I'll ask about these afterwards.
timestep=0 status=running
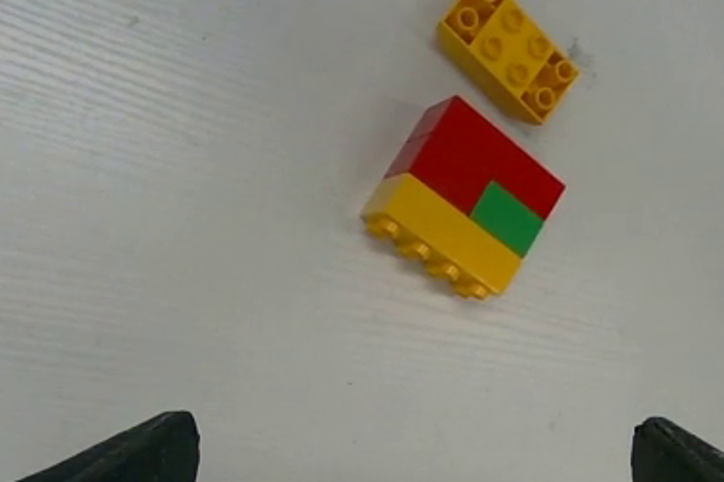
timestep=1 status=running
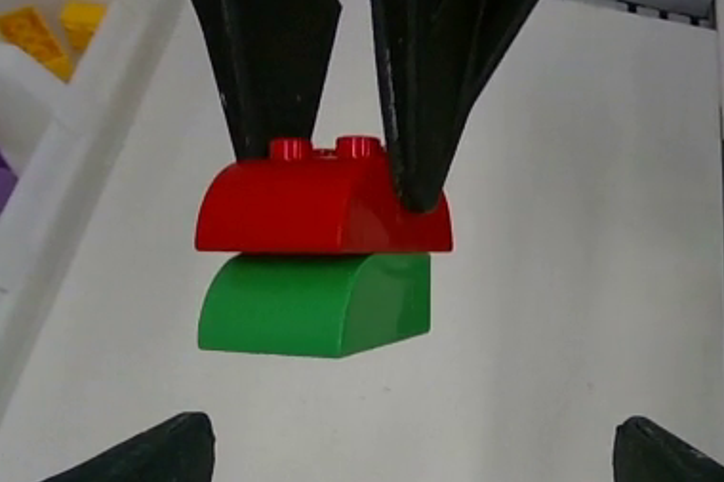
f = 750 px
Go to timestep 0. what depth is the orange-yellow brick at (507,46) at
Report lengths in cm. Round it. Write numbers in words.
thirty-two centimetres
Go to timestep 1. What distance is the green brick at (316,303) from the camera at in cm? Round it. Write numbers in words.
thirteen centimetres
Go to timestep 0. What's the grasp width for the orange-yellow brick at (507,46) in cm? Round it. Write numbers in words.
three centimetres
